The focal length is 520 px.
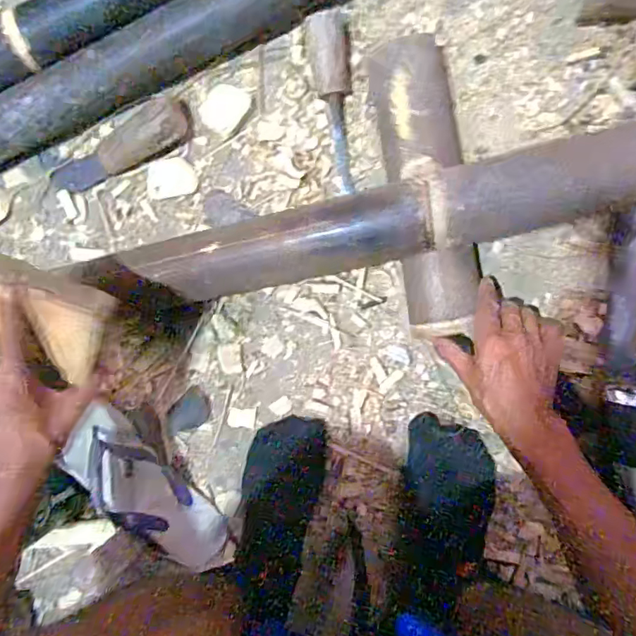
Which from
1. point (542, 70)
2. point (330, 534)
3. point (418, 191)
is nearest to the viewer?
point (418, 191)

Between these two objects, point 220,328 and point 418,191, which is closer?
point 418,191

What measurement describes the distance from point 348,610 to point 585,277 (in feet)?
1.524

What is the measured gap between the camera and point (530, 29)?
0.552 metres

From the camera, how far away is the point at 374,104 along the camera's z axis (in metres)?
0.571

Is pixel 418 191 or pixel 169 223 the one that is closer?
pixel 418 191

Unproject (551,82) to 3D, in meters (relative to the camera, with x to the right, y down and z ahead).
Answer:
(0.249, -0.251, 0.551)

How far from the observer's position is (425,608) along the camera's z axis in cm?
59.3

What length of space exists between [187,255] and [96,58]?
23.4 centimetres

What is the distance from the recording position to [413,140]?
522 millimetres

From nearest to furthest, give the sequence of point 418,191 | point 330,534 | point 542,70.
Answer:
point 418,191 < point 542,70 < point 330,534

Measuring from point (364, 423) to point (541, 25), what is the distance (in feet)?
1.569

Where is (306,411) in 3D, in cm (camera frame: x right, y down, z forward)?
(-1.4, 11.3, 62.6)

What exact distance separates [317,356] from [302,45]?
35.4 centimetres

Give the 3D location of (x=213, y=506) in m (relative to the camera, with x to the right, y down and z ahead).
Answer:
(-0.130, 0.234, 0.640)

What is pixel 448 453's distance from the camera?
0.604 metres

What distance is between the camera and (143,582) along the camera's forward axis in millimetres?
623

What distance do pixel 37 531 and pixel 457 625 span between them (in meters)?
0.507

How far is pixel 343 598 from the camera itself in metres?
0.607

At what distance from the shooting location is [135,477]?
63.7 centimetres

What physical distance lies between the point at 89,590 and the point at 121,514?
0.089m

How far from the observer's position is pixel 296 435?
63.0 centimetres
